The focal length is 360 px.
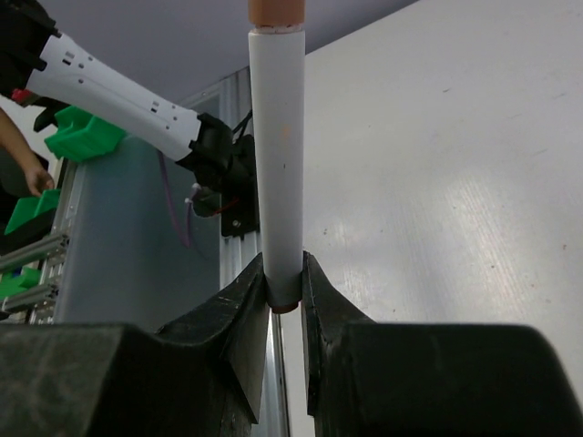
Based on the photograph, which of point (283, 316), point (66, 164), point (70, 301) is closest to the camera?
point (283, 316)

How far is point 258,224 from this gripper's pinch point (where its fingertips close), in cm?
43.6

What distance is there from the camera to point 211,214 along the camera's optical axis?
63.7 cm

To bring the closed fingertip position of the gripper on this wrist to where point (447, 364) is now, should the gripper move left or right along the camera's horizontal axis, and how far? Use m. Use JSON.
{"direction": "right", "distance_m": 0.019}

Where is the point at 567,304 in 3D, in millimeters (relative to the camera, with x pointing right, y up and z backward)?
(283, -93, -374)

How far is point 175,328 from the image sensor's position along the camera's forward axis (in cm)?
7.5

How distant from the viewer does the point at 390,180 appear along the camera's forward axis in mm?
521

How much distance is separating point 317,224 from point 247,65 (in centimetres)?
43.3

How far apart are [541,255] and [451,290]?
0.106 metres

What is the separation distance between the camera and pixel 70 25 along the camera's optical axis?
66.1 centimetres

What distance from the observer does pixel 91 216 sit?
811 millimetres

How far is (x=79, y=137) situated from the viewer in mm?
816

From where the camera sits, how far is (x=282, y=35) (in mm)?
77

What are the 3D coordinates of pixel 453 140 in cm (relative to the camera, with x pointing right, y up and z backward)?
(21.8, 10.7, -50.3)

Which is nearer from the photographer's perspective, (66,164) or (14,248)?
(66,164)

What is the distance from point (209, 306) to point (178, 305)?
0.551m

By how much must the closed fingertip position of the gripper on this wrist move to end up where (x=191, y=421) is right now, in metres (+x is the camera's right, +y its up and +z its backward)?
(-0.011, -0.012, 0.096)

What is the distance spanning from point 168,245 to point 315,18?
519mm

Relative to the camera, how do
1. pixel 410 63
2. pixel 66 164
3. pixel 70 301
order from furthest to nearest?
pixel 66 164
pixel 70 301
pixel 410 63

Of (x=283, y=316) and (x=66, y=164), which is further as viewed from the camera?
(x=66, y=164)

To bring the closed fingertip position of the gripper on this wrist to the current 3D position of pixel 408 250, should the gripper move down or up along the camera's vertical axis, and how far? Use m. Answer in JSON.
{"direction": "down", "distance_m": 0.027}

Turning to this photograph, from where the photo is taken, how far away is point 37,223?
1013 mm

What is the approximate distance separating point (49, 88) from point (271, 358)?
427 mm

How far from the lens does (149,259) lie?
2.205 feet

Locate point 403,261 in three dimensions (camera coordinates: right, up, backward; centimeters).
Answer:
(13.6, -5.9, -46.7)

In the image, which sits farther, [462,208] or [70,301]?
[70,301]

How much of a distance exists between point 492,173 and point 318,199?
0.802 ft
